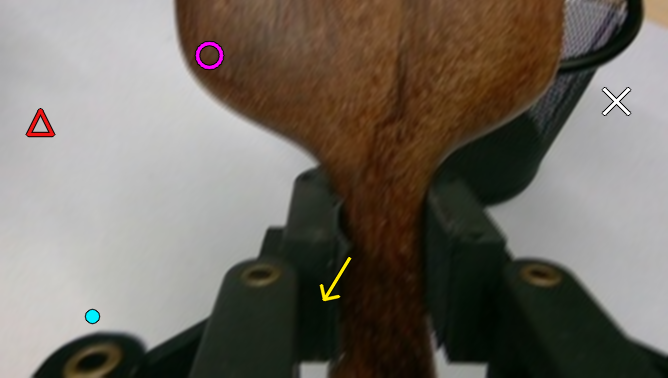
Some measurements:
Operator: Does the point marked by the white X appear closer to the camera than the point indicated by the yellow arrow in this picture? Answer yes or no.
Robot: No.
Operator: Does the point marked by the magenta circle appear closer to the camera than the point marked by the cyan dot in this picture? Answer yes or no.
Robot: Yes.
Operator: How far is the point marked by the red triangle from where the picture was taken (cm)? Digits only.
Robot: 27
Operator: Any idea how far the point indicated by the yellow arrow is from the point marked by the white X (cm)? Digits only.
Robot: 26
